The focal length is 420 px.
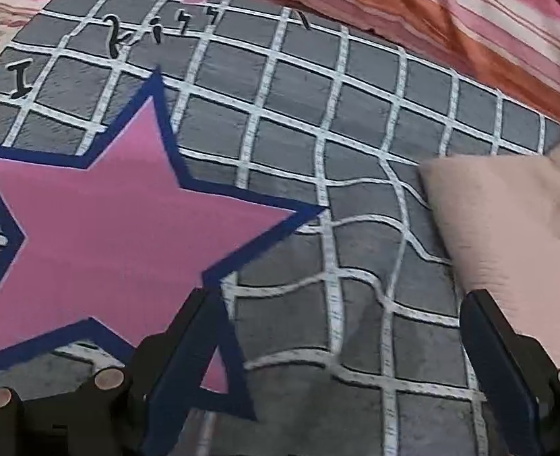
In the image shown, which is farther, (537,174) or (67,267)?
(537,174)

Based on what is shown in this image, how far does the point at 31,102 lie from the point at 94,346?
14.2 centimetres

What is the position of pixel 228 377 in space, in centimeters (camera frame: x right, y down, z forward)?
(-1.9, 5.1, 13.6)

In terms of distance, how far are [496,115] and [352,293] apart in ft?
0.664

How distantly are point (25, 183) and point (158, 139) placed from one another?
0.075 m

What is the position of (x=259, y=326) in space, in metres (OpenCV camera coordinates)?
(-0.009, 0.037, 0.156)

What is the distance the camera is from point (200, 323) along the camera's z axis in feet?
0.324

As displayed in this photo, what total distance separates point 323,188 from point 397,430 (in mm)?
130

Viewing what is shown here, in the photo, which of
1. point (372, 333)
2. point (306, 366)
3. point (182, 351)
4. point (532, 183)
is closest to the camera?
point (182, 351)

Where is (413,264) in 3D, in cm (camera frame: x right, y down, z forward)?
(6.3, 1.8, 18.9)

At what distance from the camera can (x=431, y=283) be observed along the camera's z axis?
187 mm

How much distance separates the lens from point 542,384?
0.067 metres

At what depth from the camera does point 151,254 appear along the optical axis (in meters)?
0.168

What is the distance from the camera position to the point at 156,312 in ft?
0.498

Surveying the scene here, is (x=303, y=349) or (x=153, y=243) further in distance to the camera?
(x=153, y=243)

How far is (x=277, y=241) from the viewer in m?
0.188

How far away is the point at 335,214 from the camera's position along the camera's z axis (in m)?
0.202

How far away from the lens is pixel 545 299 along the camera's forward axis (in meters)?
0.184

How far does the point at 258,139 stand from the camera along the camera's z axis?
0.744 ft

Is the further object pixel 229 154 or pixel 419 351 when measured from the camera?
pixel 229 154

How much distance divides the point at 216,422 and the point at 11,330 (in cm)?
8.3

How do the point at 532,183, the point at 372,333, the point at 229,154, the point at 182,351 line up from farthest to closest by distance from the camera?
1. the point at 532,183
2. the point at 229,154
3. the point at 372,333
4. the point at 182,351

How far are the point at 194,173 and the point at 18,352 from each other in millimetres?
121
